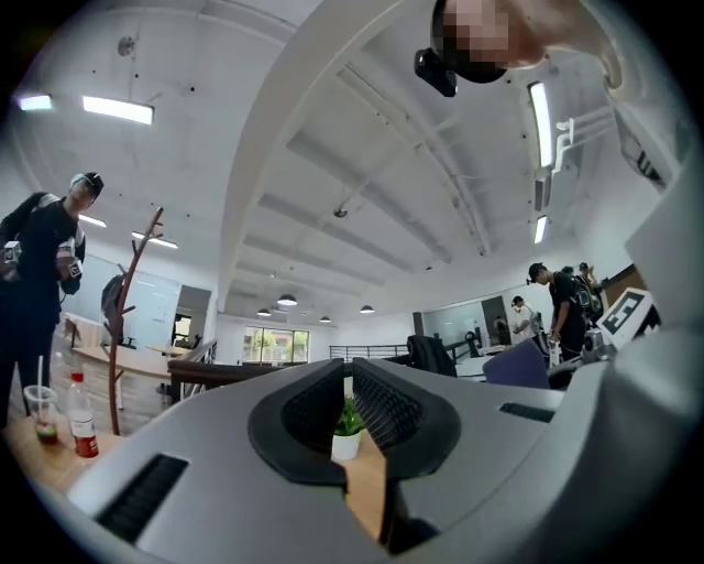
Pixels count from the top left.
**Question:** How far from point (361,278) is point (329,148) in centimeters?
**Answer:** 419cm

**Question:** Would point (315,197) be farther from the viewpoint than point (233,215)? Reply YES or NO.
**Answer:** YES

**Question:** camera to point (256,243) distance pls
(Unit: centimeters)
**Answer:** 379cm

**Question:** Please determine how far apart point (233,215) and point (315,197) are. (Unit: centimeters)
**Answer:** 189cm

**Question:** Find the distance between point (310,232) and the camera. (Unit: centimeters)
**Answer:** 370cm

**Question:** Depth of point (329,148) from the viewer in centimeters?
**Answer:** 202cm

